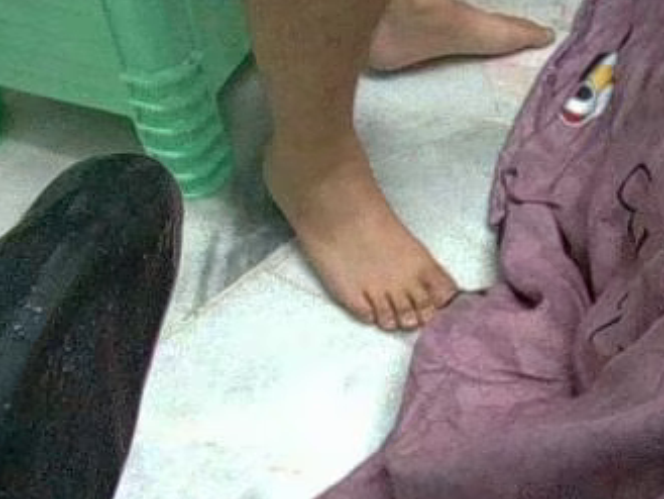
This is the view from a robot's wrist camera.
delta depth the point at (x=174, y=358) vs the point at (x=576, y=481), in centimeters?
38.1 cm
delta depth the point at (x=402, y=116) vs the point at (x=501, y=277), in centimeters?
17.9 cm
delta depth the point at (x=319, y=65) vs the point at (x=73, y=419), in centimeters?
52.9 cm
